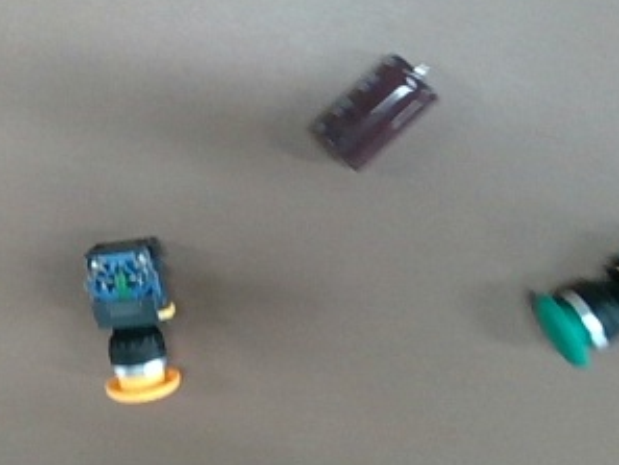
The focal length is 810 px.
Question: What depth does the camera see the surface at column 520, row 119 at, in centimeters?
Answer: Its depth is about 40.7 cm.

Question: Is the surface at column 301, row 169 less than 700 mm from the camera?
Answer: Yes.

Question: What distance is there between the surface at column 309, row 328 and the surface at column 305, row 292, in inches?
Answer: About 0.8 in.

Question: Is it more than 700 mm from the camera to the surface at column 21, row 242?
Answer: No.

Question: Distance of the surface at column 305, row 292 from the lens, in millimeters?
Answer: It's about 425 mm away.

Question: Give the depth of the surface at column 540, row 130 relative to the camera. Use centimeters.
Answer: About 40.9 cm from the camera.

